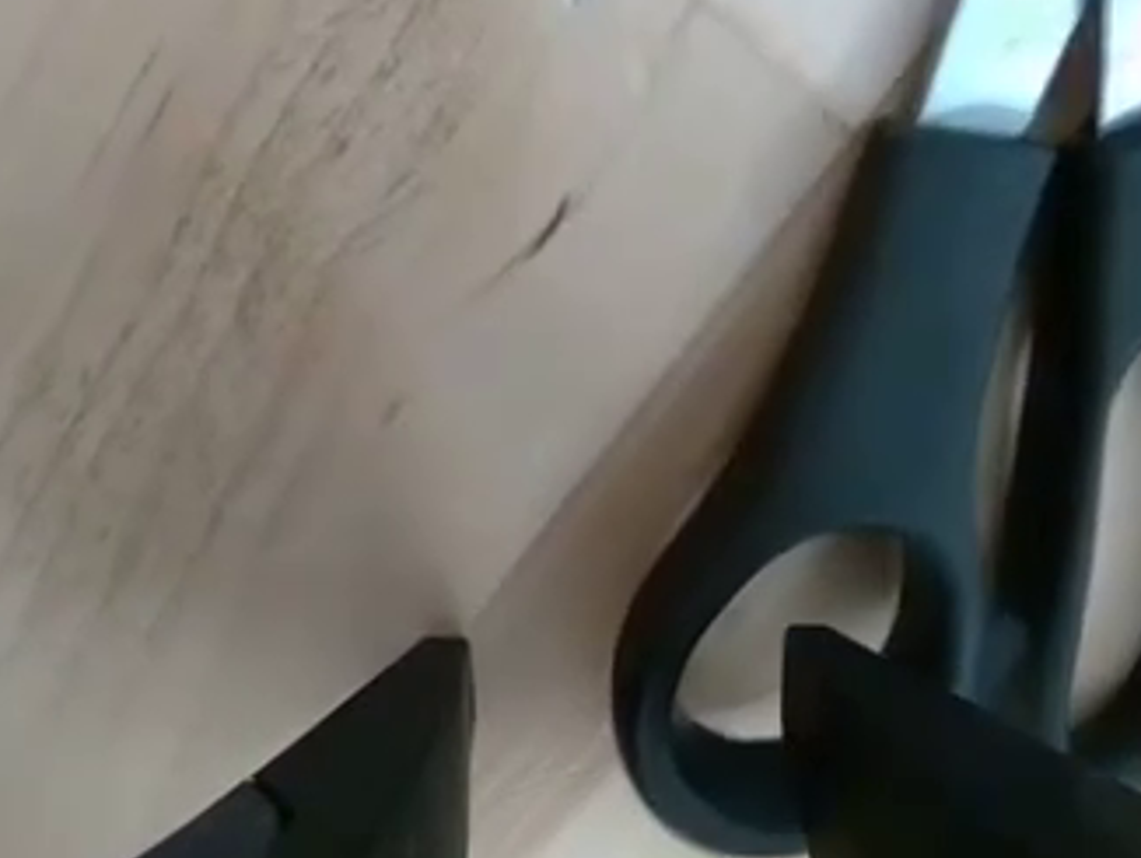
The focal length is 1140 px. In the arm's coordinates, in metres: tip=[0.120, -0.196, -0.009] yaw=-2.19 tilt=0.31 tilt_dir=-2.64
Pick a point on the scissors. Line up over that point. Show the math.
Scissors: at (1065, 197)
Going straight down, the gripper lands at: (614, 664)
Gap right in the image ≈ 0.035 m
Gap up in the image ≈ 0.044 m
Image right, in the arm's axes = (cos(yaw), sin(yaw)) = (cos(-2.19), sin(-2.19)) = (-0.580, -0.814)
Image up, in the arm's axes = (-sin(yaw), cos(yaw)) = (0.814, -0.580)
Move = gap right · image right + gap up · image up = 0.035 · (-0.580, -0.814) + 0.044 · (0.814, -0.580) = (0.016, -0.054) m
Target = tip + move = (0.120, -0.196) + (0.016, -0.054) = (0.136, -0.250) m
Distance to move = √(0.016² + (-0.054)²) = 0.056 m
Lined up before the move (within 0.02 m)? 0.056 ≥ 0.02, so no
